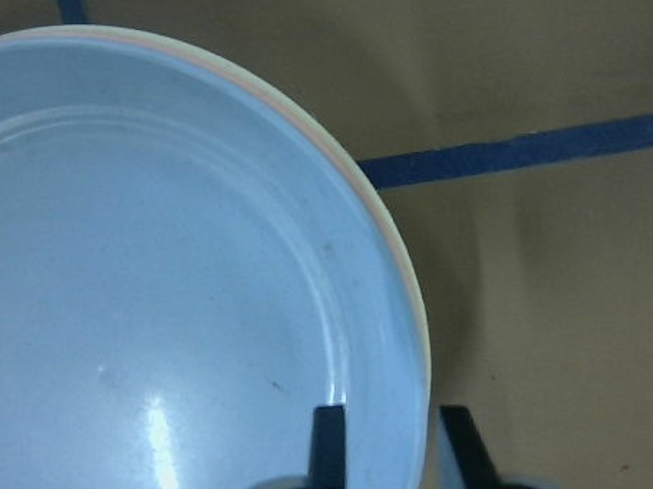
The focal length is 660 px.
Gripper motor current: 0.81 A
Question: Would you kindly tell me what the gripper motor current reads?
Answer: The gripper motor current reads 0.81 A.

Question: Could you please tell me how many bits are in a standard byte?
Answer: Eight bits.

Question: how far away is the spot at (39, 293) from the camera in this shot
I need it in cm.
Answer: 21.9

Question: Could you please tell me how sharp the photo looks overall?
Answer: The photo looks somewhat soft and grainy rather than crisp.

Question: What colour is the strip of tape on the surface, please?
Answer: Dark blue.

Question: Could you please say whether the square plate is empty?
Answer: The plate is actually round, and it looks empty.

